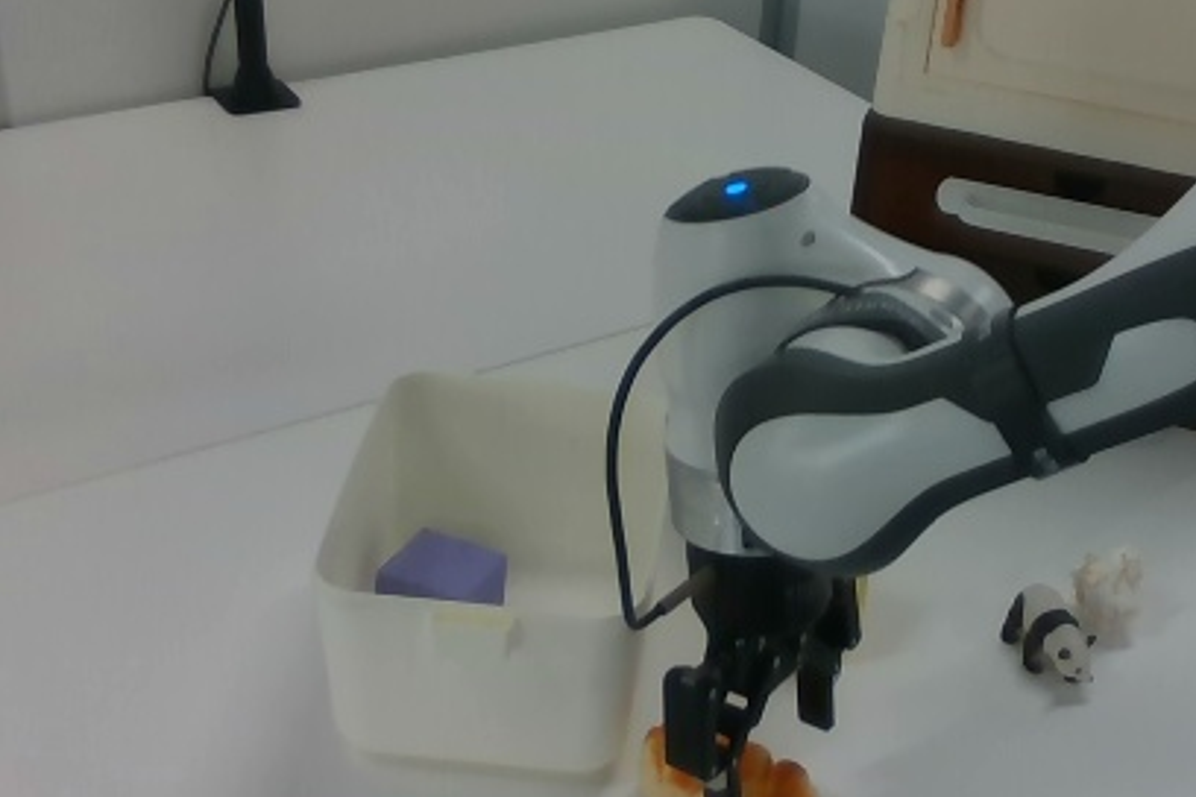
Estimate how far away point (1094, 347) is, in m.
0.66
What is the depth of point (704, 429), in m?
0.85
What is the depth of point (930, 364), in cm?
69.2
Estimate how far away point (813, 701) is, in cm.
102.0
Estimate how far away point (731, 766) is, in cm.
93.9
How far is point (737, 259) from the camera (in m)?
0.80
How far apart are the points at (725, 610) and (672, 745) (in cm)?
7.9
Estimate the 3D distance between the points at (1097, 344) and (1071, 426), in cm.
3.5
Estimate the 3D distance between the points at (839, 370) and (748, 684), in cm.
26.5
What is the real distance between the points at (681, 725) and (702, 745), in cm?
1.5
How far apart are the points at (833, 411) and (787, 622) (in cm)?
22.1
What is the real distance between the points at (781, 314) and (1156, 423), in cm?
20.6
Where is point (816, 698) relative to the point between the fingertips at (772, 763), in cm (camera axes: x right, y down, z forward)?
2.5, -3.4, 1.8
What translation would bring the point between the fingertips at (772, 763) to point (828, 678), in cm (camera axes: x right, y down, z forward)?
3.1, -4.7, 0.5
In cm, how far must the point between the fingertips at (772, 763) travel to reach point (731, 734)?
7.4
